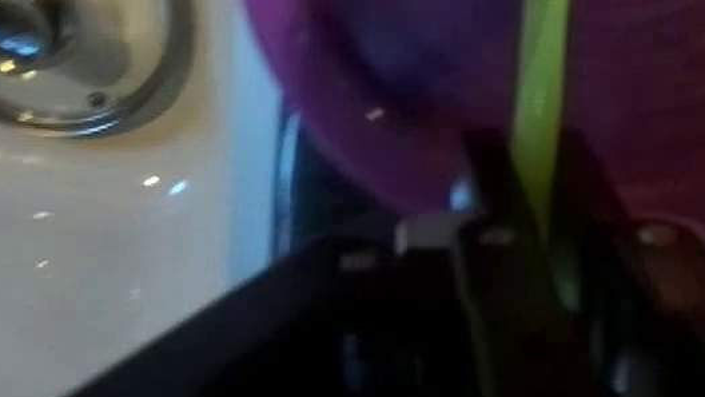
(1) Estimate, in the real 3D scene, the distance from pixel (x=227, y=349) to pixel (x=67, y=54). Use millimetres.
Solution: 429 mm.
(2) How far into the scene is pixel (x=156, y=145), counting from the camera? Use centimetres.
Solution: 54.8 cm.
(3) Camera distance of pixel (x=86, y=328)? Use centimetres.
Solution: 52.8 cm.
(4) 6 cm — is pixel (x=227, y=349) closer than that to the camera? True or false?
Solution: False.
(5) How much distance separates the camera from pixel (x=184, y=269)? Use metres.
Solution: 0.552 m.
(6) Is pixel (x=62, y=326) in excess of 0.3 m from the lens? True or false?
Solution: True.
